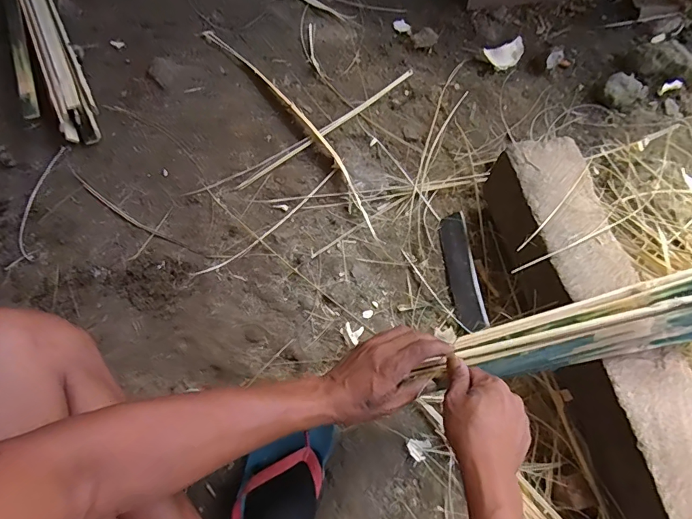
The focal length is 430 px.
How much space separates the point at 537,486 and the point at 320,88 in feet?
2.417

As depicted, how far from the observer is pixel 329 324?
67.5cm

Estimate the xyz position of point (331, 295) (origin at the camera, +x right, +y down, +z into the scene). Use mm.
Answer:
(-23, 58, 686)

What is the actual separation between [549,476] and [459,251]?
339 millimetres

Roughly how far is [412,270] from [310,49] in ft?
1.575

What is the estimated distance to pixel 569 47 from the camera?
2.900ft

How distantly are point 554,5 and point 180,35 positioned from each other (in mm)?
768

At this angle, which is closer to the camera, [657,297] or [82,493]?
[82,493]

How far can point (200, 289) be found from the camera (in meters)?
0.682

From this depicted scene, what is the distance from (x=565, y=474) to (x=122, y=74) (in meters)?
0.977

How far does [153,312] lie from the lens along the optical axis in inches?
26.55

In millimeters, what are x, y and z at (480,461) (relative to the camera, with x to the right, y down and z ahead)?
(119, 178, 381)

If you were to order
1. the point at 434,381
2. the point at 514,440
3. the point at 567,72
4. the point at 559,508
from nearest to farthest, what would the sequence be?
the point at 514,440 < the point at 434,381 < the point at 559,508 < the point at 567,72

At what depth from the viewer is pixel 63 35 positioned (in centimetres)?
81.9

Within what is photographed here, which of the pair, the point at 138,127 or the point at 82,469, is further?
the point at 138,127

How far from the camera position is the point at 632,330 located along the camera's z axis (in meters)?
0.492

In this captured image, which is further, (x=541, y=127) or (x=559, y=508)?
(x=541, y=127)

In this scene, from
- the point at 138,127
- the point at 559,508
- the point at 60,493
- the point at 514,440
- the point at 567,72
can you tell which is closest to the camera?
the point at 60,493

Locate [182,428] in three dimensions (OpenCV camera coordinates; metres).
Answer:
(-0.131, 0.135, 0.345)

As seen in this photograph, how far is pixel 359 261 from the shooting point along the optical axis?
27.96 inches

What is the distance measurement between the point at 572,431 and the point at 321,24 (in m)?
0.834

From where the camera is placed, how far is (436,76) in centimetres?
85.3

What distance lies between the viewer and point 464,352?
1.699 feet
